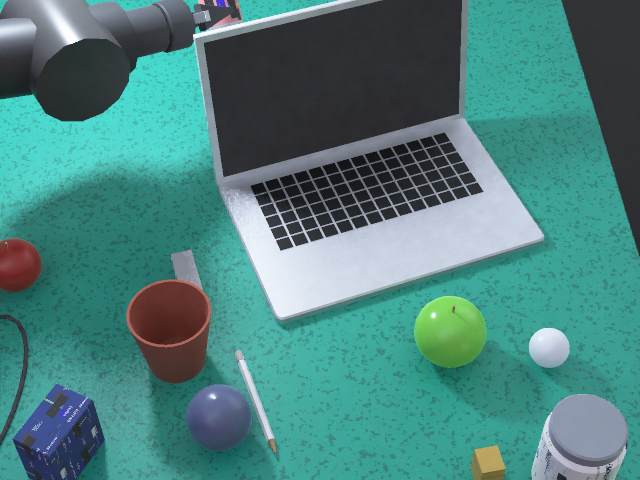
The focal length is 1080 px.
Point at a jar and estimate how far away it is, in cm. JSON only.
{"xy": [581, 441], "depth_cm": 98.8}
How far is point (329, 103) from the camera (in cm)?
131.5
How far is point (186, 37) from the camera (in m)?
1.24
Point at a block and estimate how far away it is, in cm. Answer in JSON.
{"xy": [487, 464], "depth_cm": 104.9}
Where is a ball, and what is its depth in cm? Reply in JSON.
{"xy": [549, 347], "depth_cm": 113.7}
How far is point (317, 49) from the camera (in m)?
1.26
